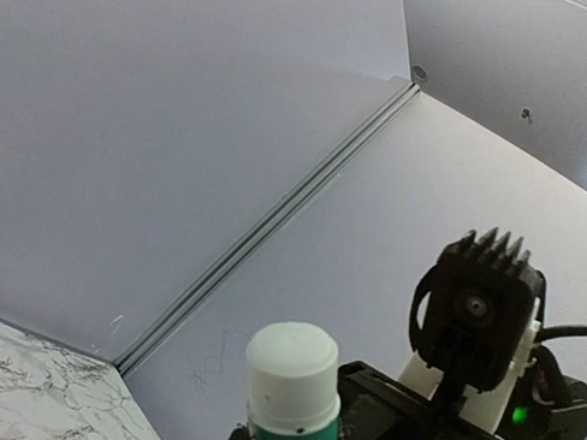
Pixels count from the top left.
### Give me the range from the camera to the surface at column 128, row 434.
About 55.3 cm.

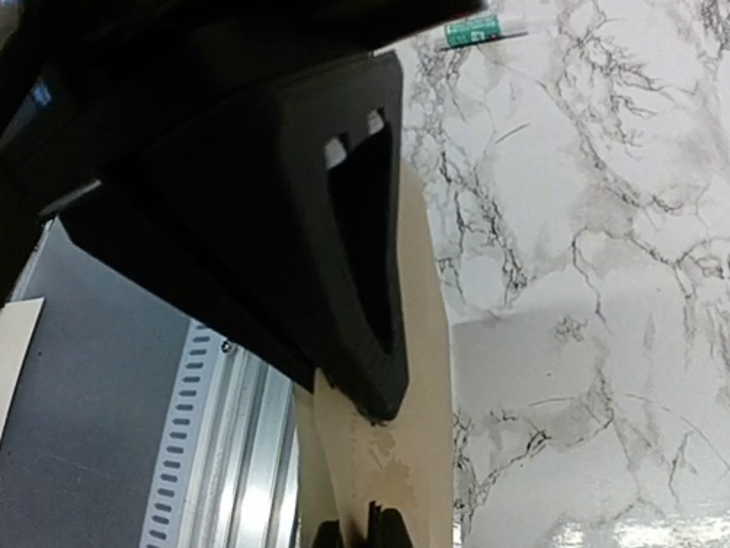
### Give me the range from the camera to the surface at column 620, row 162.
About 27.9 cm.

